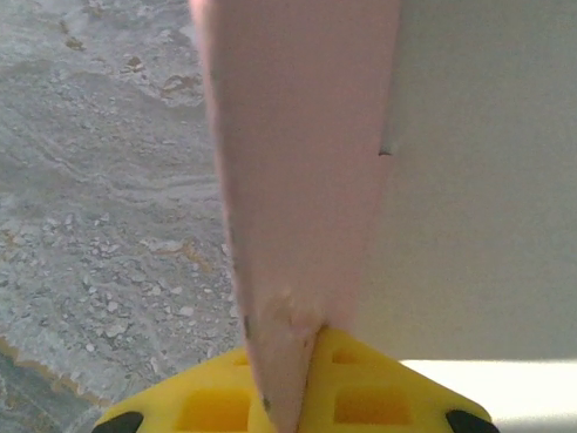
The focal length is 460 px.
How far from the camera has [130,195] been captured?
0.532 ft

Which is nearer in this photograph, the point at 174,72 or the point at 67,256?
the point at 67,256

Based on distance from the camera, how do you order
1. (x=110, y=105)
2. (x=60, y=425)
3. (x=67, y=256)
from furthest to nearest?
(x=110, y=105) → (x=67, y=256) → (x=60, y=425)

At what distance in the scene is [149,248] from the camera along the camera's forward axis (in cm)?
15.3

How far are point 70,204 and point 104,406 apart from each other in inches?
2.78

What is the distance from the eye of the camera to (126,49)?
0.193m

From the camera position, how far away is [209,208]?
0.511 feet

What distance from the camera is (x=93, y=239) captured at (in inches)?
6.17

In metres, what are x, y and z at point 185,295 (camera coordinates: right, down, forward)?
(-0.032, 0.024, 0.144)

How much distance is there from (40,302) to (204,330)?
57 mm

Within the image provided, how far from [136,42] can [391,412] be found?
0.593 feet

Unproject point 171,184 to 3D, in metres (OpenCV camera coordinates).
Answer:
(-0.041, -0.011, 0.162)

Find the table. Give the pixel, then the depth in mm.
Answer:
(43, 144), 177 mm

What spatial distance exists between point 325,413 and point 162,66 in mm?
161

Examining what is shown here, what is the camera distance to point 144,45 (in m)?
0.193

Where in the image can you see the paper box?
(301, 86)

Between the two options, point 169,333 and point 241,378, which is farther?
point 169,333

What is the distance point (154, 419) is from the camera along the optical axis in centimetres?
6.3

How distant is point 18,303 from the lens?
0.151 meters
